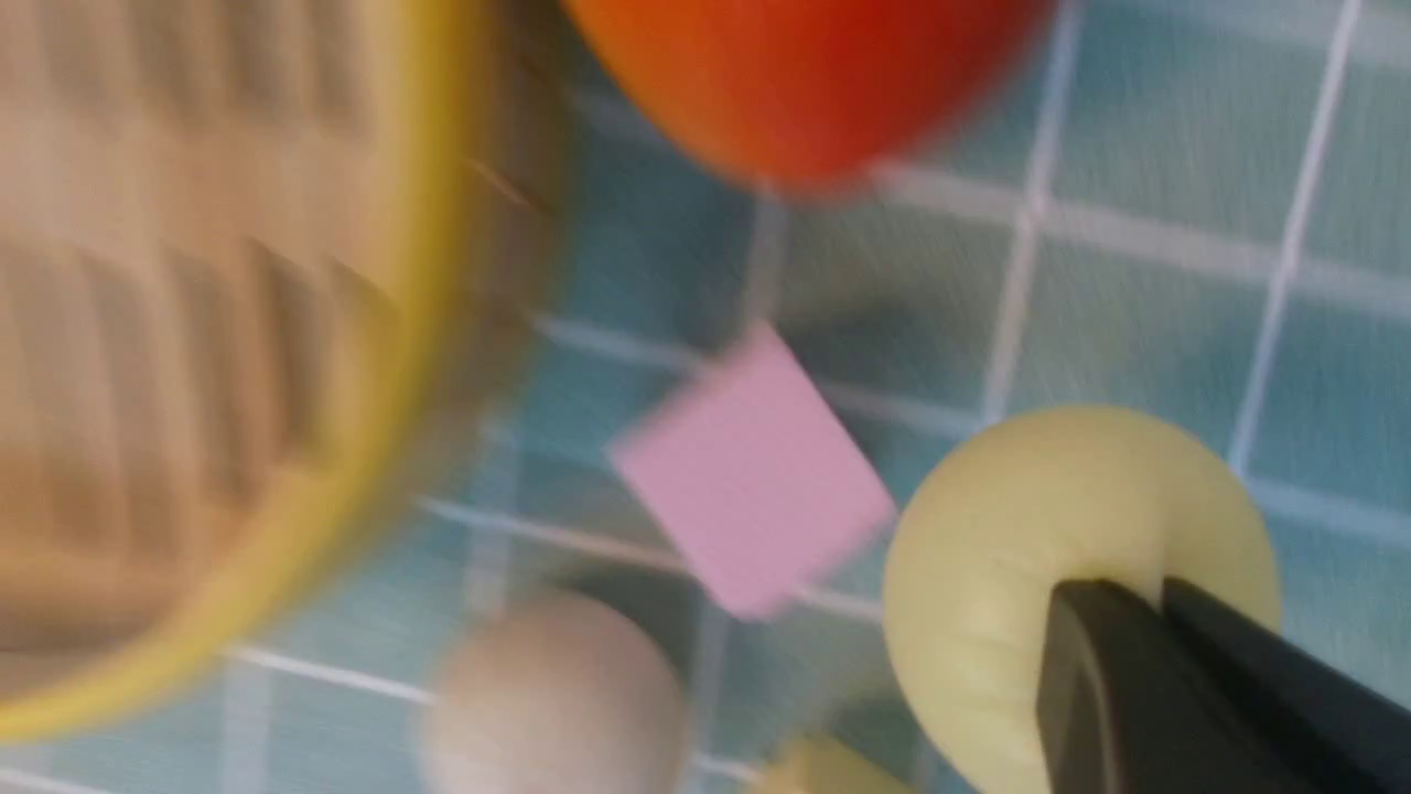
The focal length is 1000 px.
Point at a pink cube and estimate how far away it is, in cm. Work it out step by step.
Location: (742, 464)
Opposite edges: (686, 388), (826, 574)
Size in the image = √((826 − 686)² + (574 − 388)²) = 233 px
Real size ≈ 4.1 cm
Distance from the camera = focal length × real size / size in the image = 1000 × 4.1 / 233 = 17.6 cm
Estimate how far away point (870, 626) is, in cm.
21.2
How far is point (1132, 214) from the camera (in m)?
0.19
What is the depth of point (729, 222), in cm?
19.7
